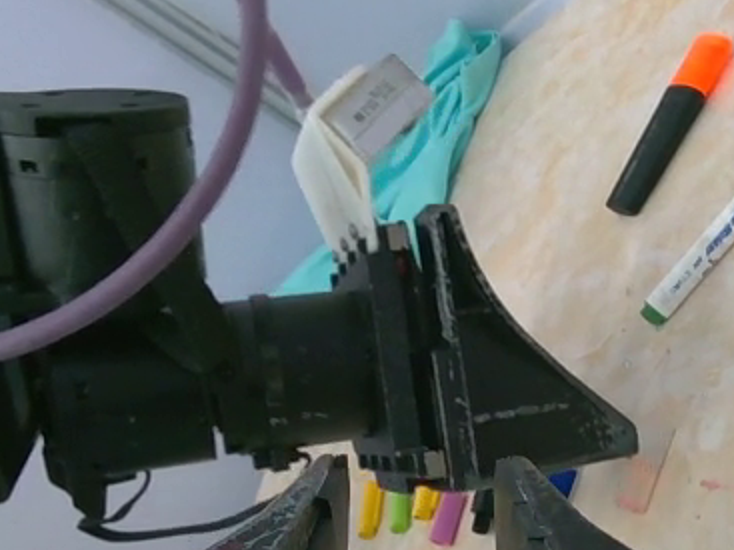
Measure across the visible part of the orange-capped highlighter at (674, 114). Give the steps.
Actual size: about 10.9 cm
Endpoints: (620, 212), (720, 35)
Apparent size = sqrt((720 - 620)^2 + (212 - 35)^2) = 203 px
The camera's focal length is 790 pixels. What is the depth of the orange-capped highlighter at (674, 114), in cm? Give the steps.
Distance from the camera = focal length * actual size / apparent size = 790 * 10.9 / 203 = 42.4 cm
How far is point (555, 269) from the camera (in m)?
0.479
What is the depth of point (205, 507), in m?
0.799
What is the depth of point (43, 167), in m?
0.219
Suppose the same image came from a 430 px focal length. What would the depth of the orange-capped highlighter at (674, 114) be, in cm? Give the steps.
Distance from the camera = focal length * actual size / apparent size = 430 * 10.9 / 203 = 23.1 cm
